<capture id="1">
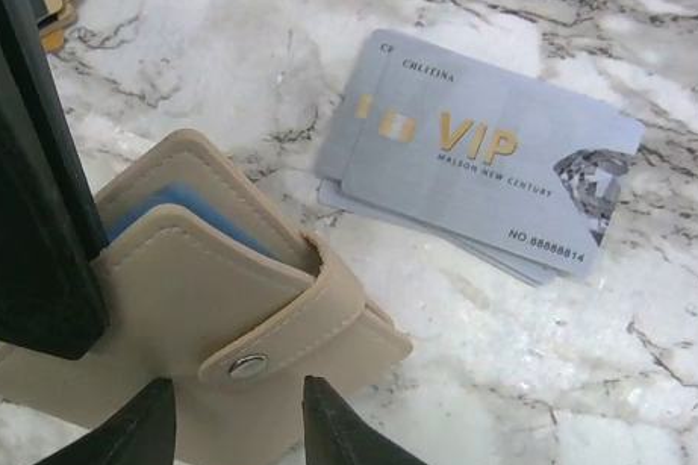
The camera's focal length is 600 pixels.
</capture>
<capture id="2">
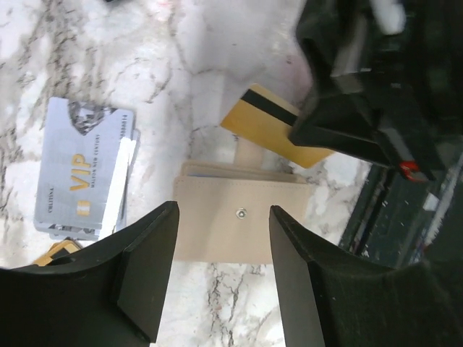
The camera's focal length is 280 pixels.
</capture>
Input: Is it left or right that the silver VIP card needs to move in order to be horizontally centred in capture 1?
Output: Left
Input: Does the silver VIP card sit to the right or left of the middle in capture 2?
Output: Left
